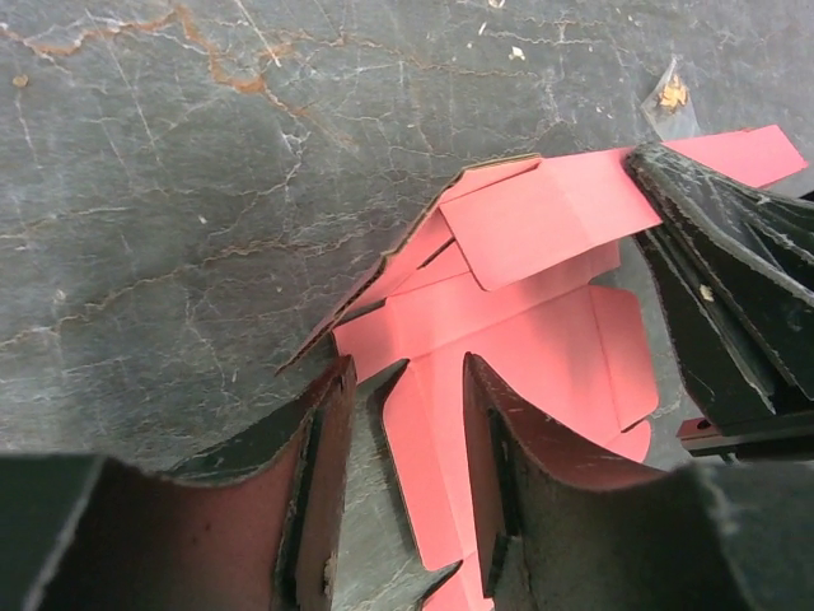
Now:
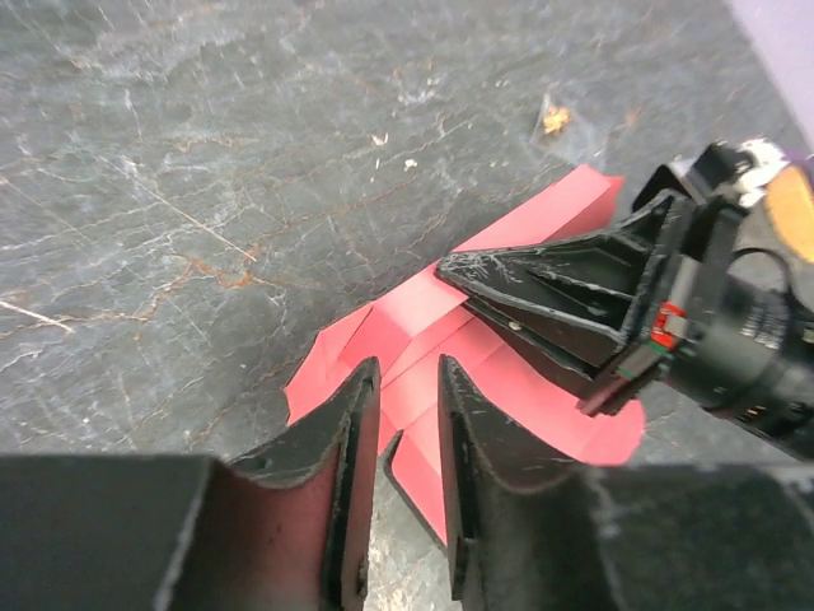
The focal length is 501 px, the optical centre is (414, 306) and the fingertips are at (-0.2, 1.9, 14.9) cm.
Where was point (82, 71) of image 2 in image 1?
out of view
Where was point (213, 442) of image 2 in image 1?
[105, 328]
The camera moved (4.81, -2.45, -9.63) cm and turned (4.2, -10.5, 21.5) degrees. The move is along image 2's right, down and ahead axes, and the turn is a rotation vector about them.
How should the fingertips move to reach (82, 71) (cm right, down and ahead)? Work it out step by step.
Same point in image 1: out of view, so can't triangulate
Depth by eye ≈ 26.2 cm
Right of the camera ≈ -17.7 cm
Down from the camera ≈ -12.5 cm
Offset = (right, down, depth) - fingertips = (-17.7, -12.5, 26.2) - (-0.2, 1.9, 14.9) = (-17.5, -14.4, 11.3) cm
Between the fingers? no
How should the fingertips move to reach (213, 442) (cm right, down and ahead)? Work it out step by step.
Same point in image 1: (105, 328)
Lens distortion: small
With the camera's turn undone = (105, 328) rotated by (-4.2, 10.5, -21.5) degrees = (248, 449)
Disparity in x = 248 - 213 = 35 px
Pixels from centre = 248 - 414 = -166 px
Depth = (focal length · move right - pixels from centre · move ahead) / disparity = (501 · 4.81 - (-166) · (-9.63)) / 35 = (2409.81 - 1598.58) / 35 = 811.23 / 35 = 23.2 cm
Right of the camera = (x - centre x) · depth / focal length = (213 - 414) · 23.2 / 501 = -9.3 cm
Down from the camera = (y - centre y) · depth / focal length = (442 - 306) · 23.2 / 501 = 6.3 cm
Offset = (right, down, depth) - fingertips = (-9.3, 6.3, 23.2) - (-0.2, 1.9, 14.9) = (-9.1, 4.4, 8.3) cm
Between the fingers? no
